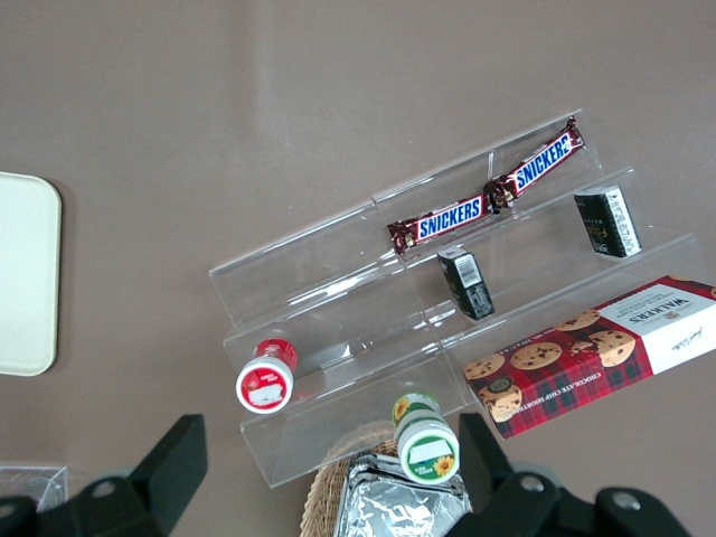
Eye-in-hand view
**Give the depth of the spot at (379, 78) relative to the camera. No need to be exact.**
The spot at (379, 78) sits about 557 mm away.

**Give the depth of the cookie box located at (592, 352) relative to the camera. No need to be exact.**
The cookie box located at (592, 352) sits about 374 mm away.

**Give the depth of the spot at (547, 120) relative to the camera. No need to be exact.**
The spot at (547, 120) sits about 577 mm away.

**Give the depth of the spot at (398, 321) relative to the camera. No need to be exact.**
The spot at (398, 321) sits about 597 mm away.

